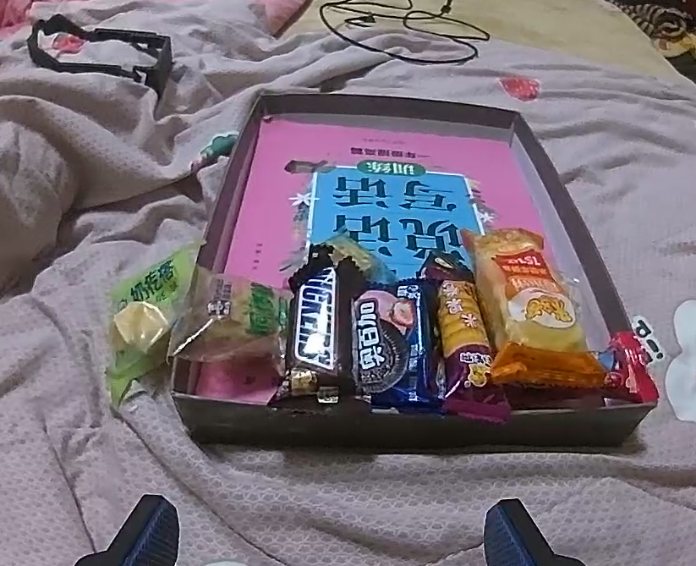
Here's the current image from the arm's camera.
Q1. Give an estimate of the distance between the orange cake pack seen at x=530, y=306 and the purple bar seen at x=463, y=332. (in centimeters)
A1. 3.1 centimeters

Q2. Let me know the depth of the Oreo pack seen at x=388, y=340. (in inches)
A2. 8.6 inches

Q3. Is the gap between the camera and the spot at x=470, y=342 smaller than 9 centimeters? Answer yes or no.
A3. no

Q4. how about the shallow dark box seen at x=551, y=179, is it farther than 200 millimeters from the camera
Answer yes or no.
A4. yes

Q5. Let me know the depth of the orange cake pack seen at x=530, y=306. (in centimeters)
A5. 20.9 centimeters

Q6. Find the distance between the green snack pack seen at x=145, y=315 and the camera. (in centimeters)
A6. 24.0 centimeters

